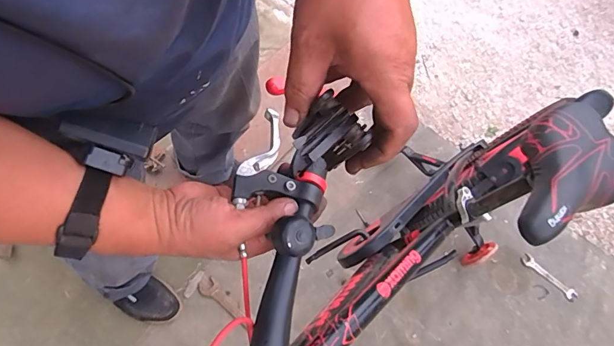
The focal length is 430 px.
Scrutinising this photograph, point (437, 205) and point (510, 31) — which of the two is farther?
point (510, 31)

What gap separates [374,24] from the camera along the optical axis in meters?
0.252

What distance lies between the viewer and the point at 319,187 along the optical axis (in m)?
0.399

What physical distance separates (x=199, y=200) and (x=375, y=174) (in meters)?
1.004

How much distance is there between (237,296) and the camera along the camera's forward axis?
1.114 metres

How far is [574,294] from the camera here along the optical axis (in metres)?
1.238

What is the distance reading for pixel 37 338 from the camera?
1003 mm

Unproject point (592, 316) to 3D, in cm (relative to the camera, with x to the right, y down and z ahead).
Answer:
(77.9, 39.2, 122.1)

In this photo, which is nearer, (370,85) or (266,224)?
(370,85)

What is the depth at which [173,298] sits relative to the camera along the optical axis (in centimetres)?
106.8

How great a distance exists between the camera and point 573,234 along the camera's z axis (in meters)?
1.312

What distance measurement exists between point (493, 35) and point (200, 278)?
1.393 meters

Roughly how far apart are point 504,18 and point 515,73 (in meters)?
0.270

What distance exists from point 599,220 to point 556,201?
3.442 feet

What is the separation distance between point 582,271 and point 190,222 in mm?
1293

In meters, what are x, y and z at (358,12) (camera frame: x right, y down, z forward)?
(0.030, -0.094, 0.249)

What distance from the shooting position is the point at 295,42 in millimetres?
271

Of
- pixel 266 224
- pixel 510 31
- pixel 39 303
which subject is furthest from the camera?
pixel 510 31

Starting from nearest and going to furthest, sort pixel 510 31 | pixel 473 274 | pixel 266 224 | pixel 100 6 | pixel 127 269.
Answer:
pixel 100 6, pixel 266 224, pixel 127 269, pixel 473 274, pixel 510 31

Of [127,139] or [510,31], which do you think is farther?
[510,31]

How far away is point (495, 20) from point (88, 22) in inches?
69.42

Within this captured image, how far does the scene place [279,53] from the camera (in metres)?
1.402

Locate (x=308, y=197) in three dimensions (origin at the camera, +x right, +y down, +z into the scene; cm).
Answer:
(0.1, 2.2, 39.1)
